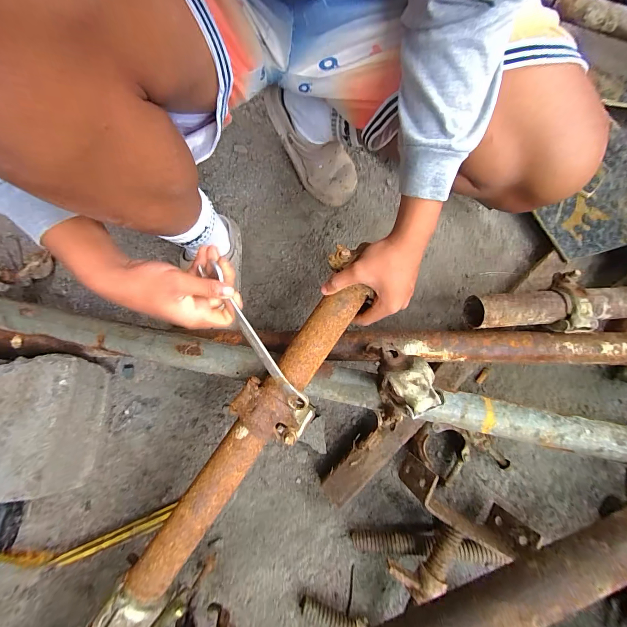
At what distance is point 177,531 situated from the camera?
336 millimetres

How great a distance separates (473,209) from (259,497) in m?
0.704

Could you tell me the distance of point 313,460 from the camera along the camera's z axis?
19.51 inches

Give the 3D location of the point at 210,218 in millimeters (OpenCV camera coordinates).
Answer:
(-154, -142, 445)

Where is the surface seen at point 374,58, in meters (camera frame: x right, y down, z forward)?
(0.071, -0.298, 0.348)

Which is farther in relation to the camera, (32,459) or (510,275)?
(510,275)

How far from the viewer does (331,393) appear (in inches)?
15.86

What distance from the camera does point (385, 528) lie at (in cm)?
47.0

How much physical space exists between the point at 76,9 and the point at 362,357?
0.420 m

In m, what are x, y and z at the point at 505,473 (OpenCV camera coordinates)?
(0.321, 0.268, 0.497)

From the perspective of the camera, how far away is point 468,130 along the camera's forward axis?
11.34 inches

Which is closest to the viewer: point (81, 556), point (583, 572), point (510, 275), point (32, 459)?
point (583, 572)

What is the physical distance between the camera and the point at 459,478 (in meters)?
0.497

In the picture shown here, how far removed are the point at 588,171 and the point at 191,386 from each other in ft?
2.044

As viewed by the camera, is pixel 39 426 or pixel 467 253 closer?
pixel 39 426

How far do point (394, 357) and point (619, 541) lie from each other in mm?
280

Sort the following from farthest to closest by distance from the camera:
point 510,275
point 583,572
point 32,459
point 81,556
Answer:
point 510,275, point 81,556, point 32,459, point 583,572

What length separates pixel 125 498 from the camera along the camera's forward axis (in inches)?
18.54

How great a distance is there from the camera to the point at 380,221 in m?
0.638

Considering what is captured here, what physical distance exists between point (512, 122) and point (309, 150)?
0.346 m

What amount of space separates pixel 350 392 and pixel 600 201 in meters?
0.667

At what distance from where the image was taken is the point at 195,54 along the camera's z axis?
232 mm

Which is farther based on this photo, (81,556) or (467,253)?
(467,253)
